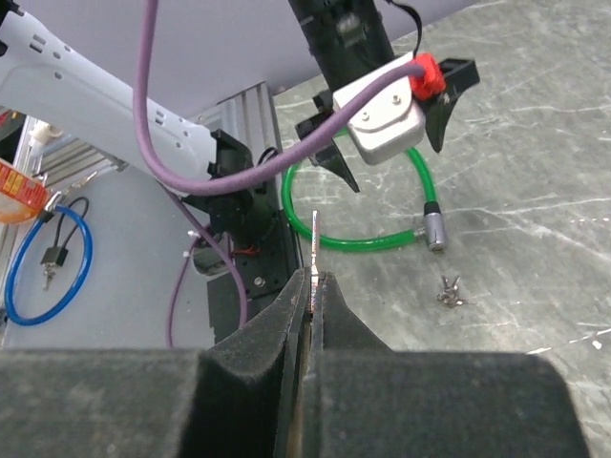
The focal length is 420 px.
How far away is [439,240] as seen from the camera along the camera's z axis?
0.436m

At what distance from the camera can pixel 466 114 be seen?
0.523 meters

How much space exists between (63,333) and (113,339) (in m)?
0.102

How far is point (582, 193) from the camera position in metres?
0.415

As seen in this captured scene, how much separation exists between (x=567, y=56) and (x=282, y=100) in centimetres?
41.5

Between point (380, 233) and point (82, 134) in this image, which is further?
point (380, 233)

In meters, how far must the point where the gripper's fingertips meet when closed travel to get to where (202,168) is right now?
0.305

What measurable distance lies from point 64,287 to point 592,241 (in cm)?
72.3

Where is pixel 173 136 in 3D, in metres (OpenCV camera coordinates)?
(-0.125, -0.088, 0.402)

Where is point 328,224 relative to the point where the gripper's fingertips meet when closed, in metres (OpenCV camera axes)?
(0.027, -0.024, 0.380)

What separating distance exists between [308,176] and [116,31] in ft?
1.140

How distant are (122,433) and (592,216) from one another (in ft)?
1.574

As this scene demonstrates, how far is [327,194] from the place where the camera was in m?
0.554

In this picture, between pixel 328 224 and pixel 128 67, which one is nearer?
pixel 328 224

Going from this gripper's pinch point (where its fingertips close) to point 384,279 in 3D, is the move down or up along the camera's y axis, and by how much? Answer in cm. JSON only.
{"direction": "down", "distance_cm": 3.8}

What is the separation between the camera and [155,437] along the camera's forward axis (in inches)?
1.18

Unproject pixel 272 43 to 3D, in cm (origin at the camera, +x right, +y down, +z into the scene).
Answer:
(-5.2, -29.7, 66.3)

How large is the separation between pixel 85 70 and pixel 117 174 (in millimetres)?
444

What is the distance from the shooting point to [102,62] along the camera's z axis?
641mm

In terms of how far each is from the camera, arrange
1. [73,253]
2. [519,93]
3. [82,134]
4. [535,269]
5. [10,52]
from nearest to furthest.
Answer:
[10,52], [82,134], [535,269], [519,93], [73,253]

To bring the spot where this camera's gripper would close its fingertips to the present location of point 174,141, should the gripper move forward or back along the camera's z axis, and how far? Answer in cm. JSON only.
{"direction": "forward", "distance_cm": 25.3}

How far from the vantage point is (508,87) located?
51.6 cm

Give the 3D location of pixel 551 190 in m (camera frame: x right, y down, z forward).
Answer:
(0.266, -0.042, 0.430)

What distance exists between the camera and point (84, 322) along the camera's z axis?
0.619 meters

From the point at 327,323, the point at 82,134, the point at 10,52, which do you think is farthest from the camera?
the point at 82,134

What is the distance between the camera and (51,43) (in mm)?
335

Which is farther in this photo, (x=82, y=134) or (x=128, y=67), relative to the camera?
(x=128, y=67)
